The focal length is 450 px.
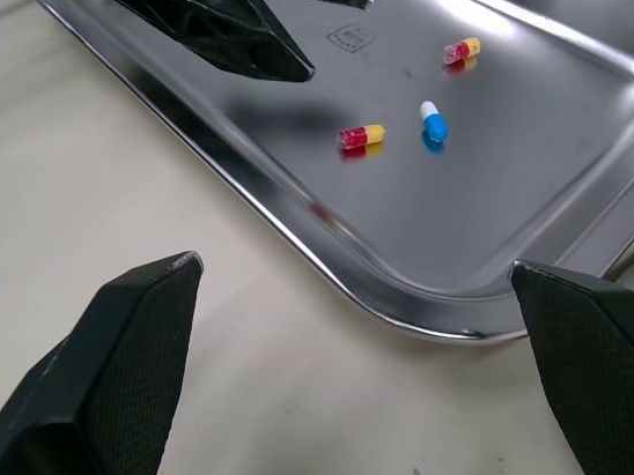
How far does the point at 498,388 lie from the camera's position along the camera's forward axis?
0.426 feet

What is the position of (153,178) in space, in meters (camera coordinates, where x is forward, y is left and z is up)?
(0.181, 0.065, 0.023)

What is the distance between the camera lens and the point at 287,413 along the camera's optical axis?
0.425 feet

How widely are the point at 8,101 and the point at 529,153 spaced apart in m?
0.23

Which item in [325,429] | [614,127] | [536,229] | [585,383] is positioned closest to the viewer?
[585,383]

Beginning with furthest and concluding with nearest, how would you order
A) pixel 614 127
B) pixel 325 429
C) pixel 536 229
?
pixel 614 127 → pixel 536 229 → pixel 325 429

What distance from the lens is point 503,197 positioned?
168 millimetres

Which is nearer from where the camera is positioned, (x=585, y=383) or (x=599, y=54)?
(x=585, y=383)

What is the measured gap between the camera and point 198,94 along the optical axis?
0.20 meters

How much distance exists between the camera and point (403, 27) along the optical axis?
231mm

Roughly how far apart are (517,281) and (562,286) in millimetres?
20

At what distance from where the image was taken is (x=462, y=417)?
0.414 ft

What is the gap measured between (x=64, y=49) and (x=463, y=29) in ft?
0.67

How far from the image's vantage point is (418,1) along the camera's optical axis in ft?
0.80

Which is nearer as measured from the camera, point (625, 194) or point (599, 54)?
point (625, 194)

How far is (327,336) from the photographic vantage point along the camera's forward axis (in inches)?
5.58

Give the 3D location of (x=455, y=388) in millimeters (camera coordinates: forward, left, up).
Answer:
(131, -40, -44)

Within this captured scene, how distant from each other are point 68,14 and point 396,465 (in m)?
0.23

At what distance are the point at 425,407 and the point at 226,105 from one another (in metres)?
0.15

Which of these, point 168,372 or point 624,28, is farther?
point 624,28

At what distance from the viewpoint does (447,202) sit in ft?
0.55

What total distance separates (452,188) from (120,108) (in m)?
0.15

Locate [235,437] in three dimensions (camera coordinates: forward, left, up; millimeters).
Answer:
(126, 23, -56)
